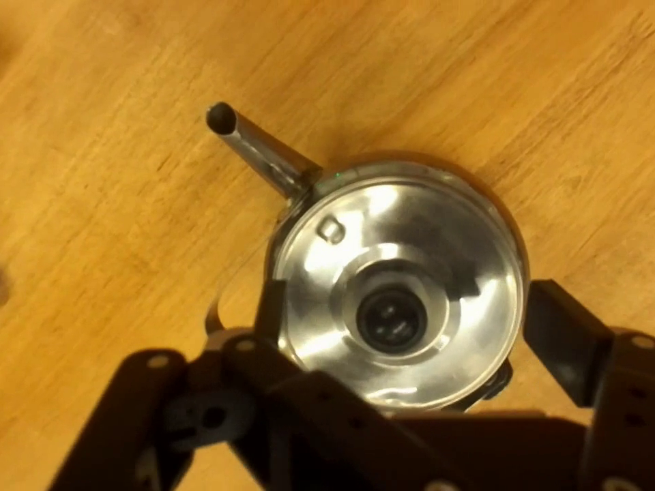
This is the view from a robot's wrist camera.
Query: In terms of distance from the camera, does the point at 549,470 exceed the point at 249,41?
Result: No.
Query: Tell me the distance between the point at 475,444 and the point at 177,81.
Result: 23.4 centimeters.
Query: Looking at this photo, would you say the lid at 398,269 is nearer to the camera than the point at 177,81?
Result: Yes.
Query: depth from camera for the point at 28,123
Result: 27.5 centimeters.
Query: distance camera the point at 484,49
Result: 23.9 centimeters.
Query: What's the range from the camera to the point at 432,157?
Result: 25.2 centimeters.
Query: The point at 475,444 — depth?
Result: 8.8 centimeters.
